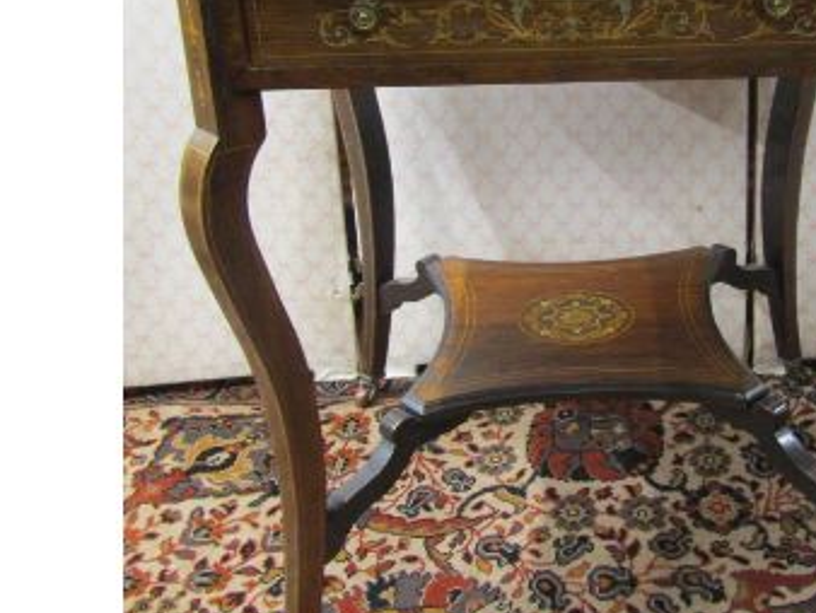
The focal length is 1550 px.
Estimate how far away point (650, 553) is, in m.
1.43
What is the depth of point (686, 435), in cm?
162.4
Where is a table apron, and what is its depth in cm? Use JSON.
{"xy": [563, 8], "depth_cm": 107.1}
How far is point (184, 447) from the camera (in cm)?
164.5
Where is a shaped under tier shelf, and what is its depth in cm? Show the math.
Location: (580, 331)
Edge pixels: (443, 336), (718, 331)
Size in the image = √((718 - 443)² + (336 - 331)²) = 275 px
True size ≈ 26.1 cm
Distance from the camera = focal length × true size / size in the image = 1550 × 26.1 / 275 = 147.1 cm
